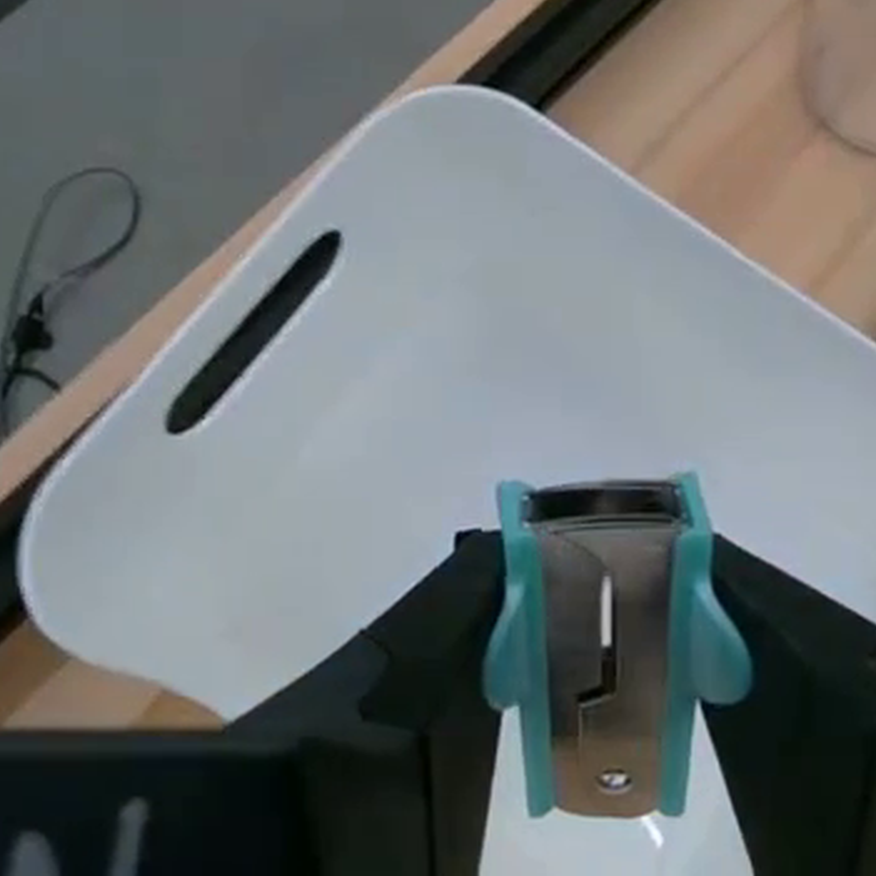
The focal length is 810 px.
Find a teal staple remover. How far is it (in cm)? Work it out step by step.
Position in the image: (617, 650)
Edge pixels: (609, 483), (623, 817)
Size in pixels = √((623 - 609)² + (817 - 483)²) = 334 px
True size ≈ 4.3 cm
Distance = focal length · true size / size in pixels = 810 · 4.3 / 334 = 10.4 cm
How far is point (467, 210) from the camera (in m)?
0.198
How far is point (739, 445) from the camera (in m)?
0.228
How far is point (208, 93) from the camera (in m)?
1.180
